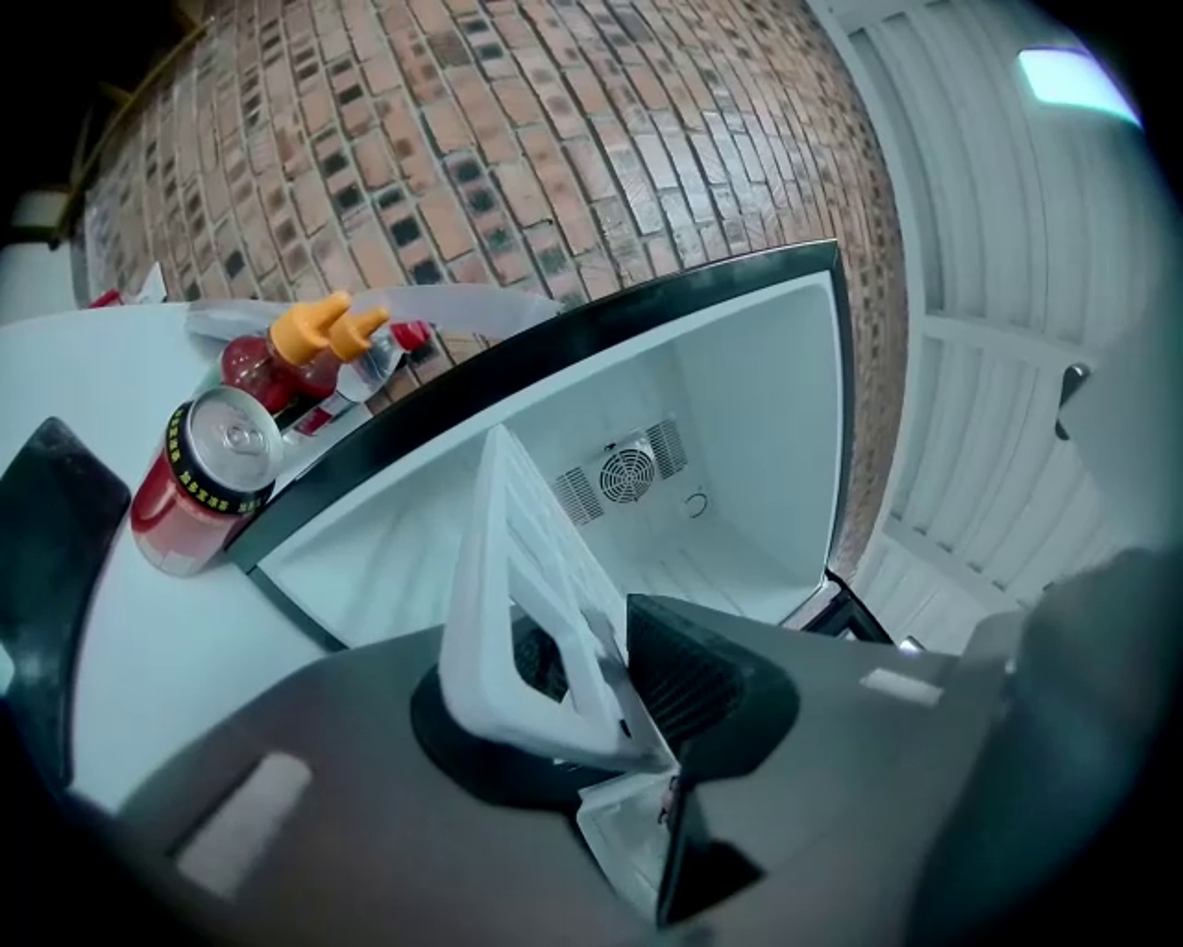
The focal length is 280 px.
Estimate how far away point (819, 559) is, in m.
0.278
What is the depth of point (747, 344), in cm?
23.1
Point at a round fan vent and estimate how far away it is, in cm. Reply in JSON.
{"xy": [629, 472], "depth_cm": 37.9}
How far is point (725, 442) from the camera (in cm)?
35.4
